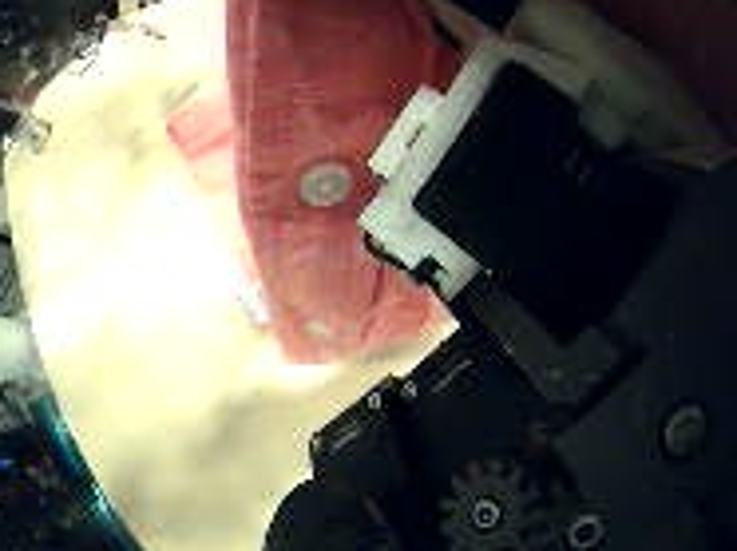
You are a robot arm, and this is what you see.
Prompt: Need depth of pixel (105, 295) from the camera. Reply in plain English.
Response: Pixel (105, 295) sits about 25.3 cm away.

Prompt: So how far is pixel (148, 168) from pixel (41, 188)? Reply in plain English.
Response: They're about 21.2 cm apart.

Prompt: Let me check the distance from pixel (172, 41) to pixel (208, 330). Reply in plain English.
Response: 42.0 cm

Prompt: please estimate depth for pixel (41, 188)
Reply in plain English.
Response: The depth is 24.9 cm.

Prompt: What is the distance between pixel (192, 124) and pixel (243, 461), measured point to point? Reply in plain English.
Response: It comes to 36.2 cm.

